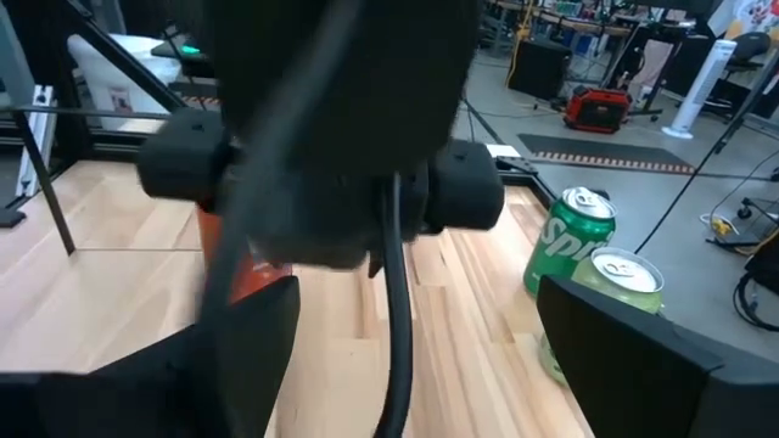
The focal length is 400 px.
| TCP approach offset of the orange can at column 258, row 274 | 7 inches |
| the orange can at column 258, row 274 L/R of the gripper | Left |
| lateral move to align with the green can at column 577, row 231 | Right by 7 inches |
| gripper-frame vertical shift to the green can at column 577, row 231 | Down by 4 inches |
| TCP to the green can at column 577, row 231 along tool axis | 10 inches |
